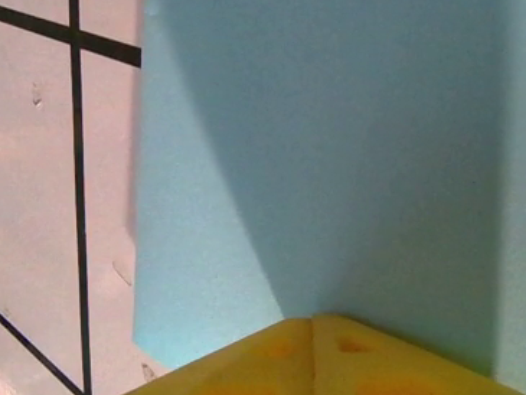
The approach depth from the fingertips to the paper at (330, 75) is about 1.0 cm.
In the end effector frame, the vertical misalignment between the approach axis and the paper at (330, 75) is 4.4 cm up.
